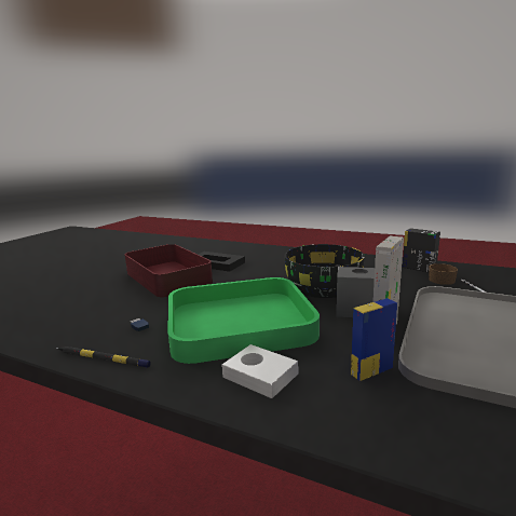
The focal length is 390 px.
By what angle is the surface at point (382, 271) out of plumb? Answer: 0 degrees
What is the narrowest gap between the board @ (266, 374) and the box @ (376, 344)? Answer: 2.4 inches
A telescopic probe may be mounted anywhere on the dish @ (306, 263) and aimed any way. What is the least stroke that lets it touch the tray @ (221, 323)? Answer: 0.4 inches
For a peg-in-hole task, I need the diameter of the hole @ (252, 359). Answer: 1.1 inches
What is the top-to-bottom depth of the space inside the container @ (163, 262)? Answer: 1.6 inches
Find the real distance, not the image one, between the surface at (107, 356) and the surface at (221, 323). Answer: 6.4 inches
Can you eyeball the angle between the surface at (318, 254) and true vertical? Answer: 6 degrees
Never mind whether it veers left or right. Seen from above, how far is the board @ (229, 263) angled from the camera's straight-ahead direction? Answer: 61 degrees
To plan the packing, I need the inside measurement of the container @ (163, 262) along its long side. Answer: 7.2 inches
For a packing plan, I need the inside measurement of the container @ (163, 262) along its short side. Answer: 4.3 inches
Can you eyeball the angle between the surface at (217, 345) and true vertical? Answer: 0 degrees
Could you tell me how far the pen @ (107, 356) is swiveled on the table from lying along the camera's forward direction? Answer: 70 degrees
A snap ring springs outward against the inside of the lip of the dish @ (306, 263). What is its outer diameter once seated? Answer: 5.4 inches
